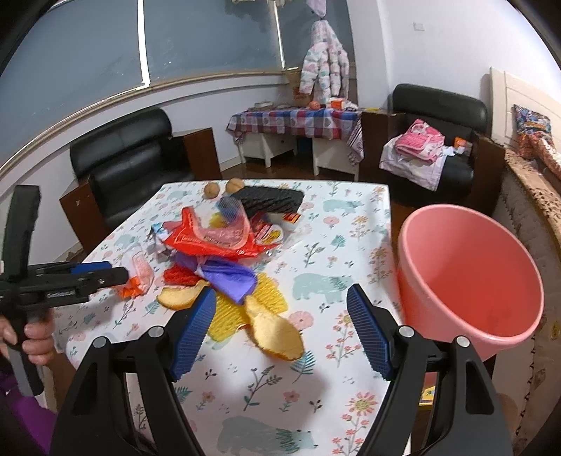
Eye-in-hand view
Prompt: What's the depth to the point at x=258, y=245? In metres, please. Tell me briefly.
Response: Looks like 0.24 m.

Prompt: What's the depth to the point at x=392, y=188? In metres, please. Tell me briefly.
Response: Looks like 1.22 m.

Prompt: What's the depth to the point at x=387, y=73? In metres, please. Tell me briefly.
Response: Looks like 1.29 m.

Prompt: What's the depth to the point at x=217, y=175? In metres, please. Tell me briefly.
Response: Looks like 1.20 m.

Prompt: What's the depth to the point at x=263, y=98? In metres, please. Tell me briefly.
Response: Looks like 2.06 m.

